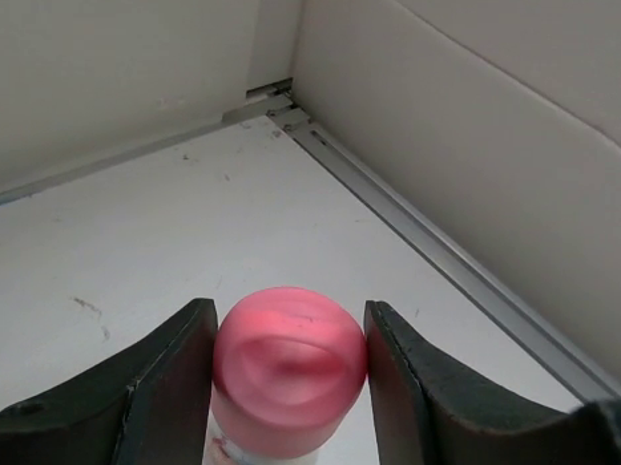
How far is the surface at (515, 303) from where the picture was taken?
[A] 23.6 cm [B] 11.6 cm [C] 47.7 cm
C
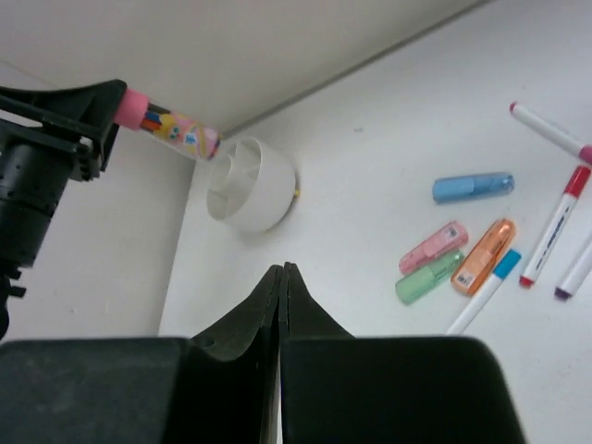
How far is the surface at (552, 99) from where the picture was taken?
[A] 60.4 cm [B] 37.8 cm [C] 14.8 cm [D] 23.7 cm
B
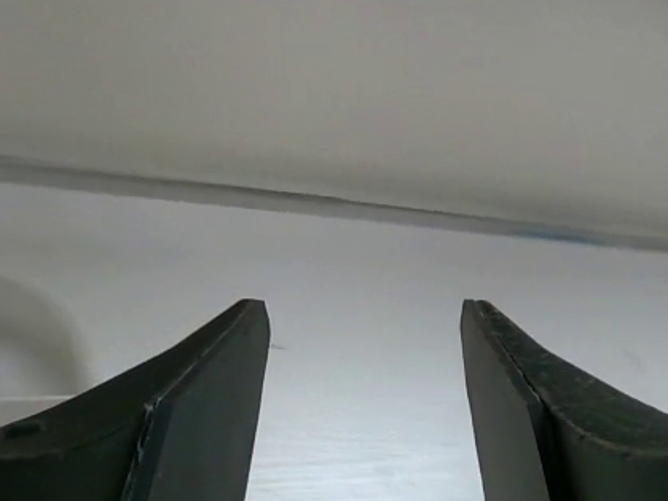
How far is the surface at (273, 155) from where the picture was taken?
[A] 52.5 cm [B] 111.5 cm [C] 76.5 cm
A
